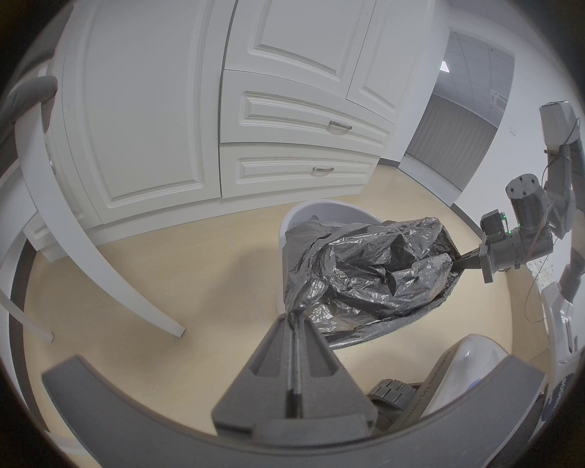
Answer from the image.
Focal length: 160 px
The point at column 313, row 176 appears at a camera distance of 0.625 meters.
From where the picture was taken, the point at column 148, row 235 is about 0.415 meters away.
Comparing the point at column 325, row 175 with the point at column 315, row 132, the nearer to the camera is the point at column 315, row 132.
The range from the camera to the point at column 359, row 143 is 0.588 meters.
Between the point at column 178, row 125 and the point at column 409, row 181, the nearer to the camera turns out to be the point at column 178, row 125.
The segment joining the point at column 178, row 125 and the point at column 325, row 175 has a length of 0.560 meters.
